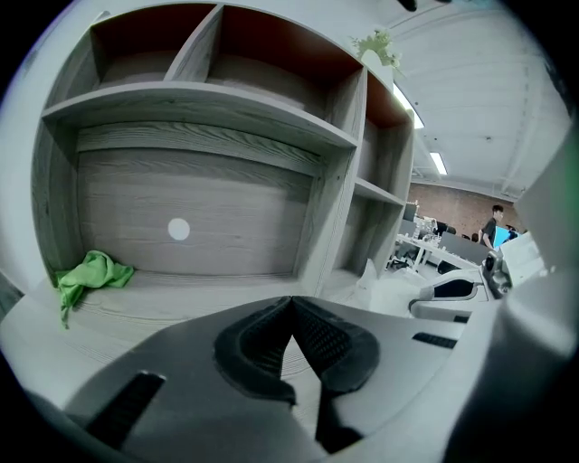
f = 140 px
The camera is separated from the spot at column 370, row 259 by 425 millimeters.
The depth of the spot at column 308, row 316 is 82 millimeters.
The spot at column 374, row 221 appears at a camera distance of 424 millimeters.
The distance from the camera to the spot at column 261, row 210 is 309 millimeters.
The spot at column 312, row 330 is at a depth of 75 millimeters.
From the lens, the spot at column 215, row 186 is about 254 millimeters away.
